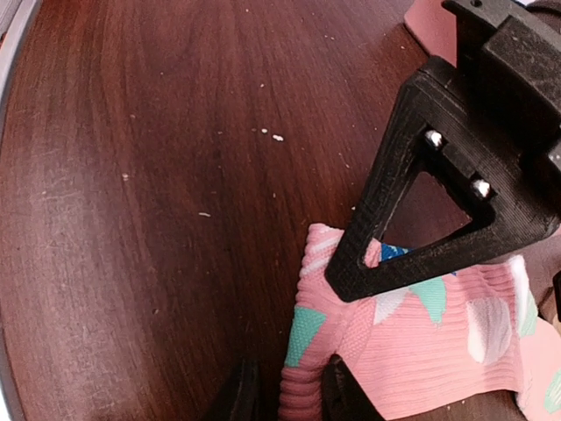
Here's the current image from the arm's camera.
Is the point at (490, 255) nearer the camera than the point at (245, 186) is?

yep

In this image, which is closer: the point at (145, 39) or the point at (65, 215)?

the point at (65, 215)

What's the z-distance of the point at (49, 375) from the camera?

7 centimetres

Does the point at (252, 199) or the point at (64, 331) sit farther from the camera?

the point at (252, 199)

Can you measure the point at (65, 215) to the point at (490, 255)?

14 centimetres

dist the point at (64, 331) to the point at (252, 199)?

9 centimetres

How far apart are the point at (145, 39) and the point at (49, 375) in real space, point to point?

15 centimetres

